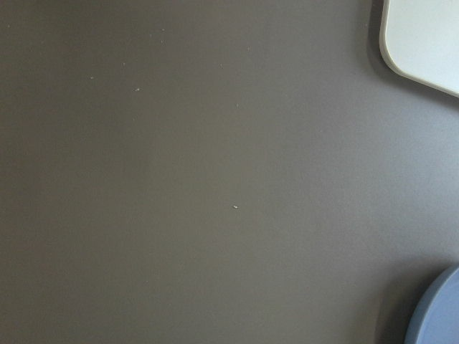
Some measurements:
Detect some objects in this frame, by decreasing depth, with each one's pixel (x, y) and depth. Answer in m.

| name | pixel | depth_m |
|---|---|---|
| white plastic tray | [419, 39] | 0.349 |
| blue round bowl | [434, 319] | 0.346 |

